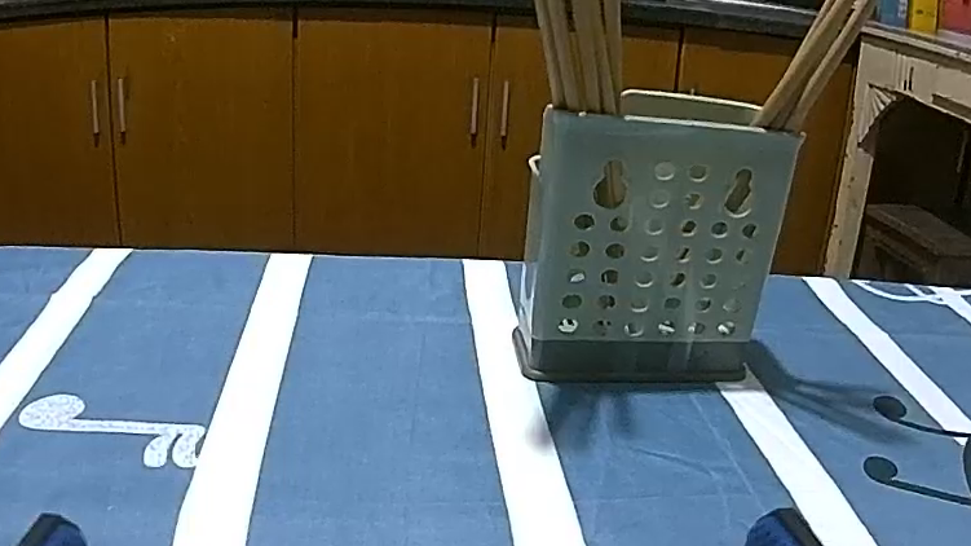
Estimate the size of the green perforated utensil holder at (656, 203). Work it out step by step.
True size ≈ 15.6 cm
Edges: (642, 380), (673, 93)
Size in the image = √((673 - 642)² + (380 - 93)²) = 289 px
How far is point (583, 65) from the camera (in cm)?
33.1
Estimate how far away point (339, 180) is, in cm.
157.2
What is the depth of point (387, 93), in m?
1.499
